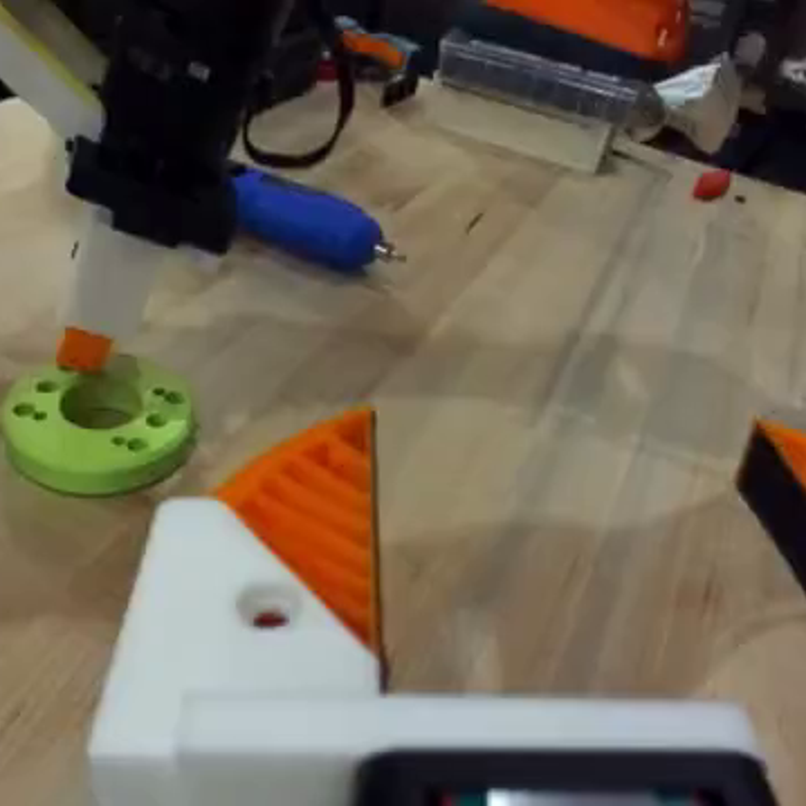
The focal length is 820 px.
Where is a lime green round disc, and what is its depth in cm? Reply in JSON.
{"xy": [97, 427], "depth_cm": 40.8}
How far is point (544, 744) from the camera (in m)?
0.10
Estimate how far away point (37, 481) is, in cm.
37.1
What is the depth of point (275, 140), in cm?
75.4
